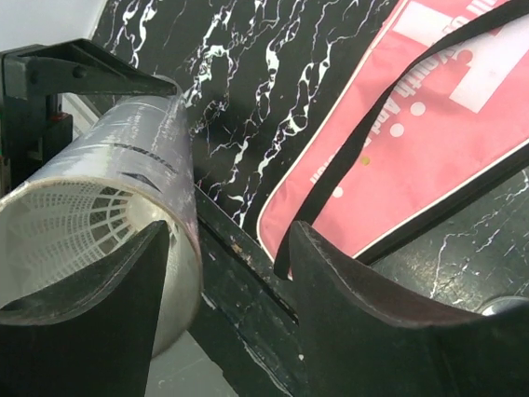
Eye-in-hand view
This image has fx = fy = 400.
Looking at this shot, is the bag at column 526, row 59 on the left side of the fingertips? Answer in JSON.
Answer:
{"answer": false}
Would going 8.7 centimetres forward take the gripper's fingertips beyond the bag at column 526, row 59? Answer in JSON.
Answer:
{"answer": false}
